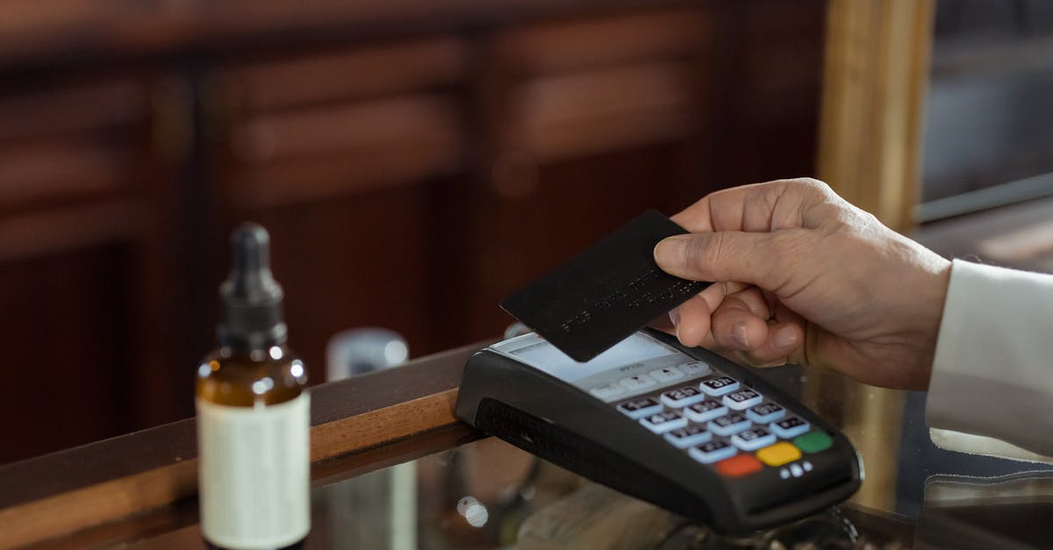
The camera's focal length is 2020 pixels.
Question: Estimate the distance that separates the card payment terminal @ (664, 427) and the black dropper cap @ (251, 294).
Answer: 17.3 cm

Question: Please tell me how long the black dropper cap @ (251, 294) is.
Answer: 4.4 cm

Question: What depth would a depth sensor at the camera report for the card payment terminal @ (664, 427)?
Answer: 77.8 cm

Question: I'm curious how wide the black dropper cap @ (251, 294) is.
Answer: 2.3 cm

Question: i need the depth for the black dropper cap @ (251, 294)
Answer: 71.0 cm

